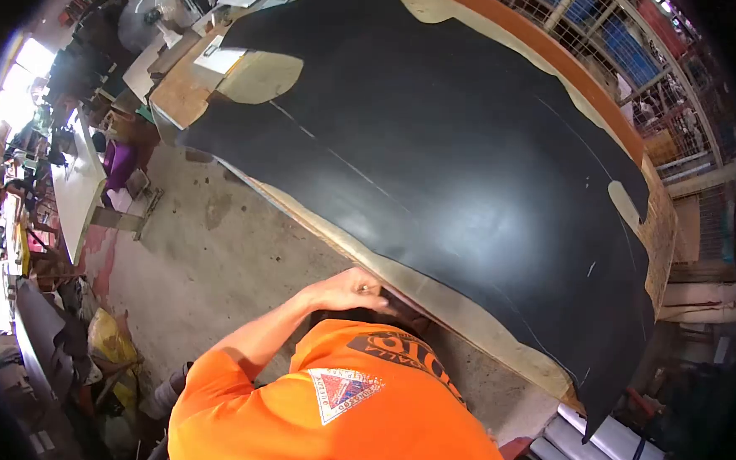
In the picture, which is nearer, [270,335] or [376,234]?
[270,335]

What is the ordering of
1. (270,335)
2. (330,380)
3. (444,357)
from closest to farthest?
(330,380), (270,335), (444,357)

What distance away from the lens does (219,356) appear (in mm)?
283

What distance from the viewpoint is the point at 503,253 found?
0.58 metres

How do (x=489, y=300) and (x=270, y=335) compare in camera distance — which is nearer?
(x=270, y=335)

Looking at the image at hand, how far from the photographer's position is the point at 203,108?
0.60 meters

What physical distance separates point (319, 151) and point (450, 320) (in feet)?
1.70

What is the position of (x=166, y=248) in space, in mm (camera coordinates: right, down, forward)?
(-1461, 133, 1438)

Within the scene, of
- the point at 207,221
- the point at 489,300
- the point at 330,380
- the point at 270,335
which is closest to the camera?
the point at 330,380

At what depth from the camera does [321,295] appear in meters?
0.41

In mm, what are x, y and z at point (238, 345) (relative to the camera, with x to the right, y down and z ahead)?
(-215, 192, 358)

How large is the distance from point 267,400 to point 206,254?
153.4cm

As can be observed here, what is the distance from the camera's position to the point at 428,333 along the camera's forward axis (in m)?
1.25

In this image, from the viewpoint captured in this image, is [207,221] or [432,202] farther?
[207,221]

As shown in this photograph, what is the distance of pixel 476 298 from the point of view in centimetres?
57.2

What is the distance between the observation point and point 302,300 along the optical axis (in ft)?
1.33

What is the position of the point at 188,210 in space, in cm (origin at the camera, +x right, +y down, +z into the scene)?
(-122.9, -13.8, 144.7)

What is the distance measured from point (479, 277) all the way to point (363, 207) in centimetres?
32.7

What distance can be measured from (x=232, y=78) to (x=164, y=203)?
1419 mm

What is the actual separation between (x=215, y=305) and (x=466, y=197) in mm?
1525

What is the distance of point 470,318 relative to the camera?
56.3cm

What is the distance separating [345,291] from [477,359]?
137.6 centimetres

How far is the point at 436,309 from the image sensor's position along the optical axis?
567 mm
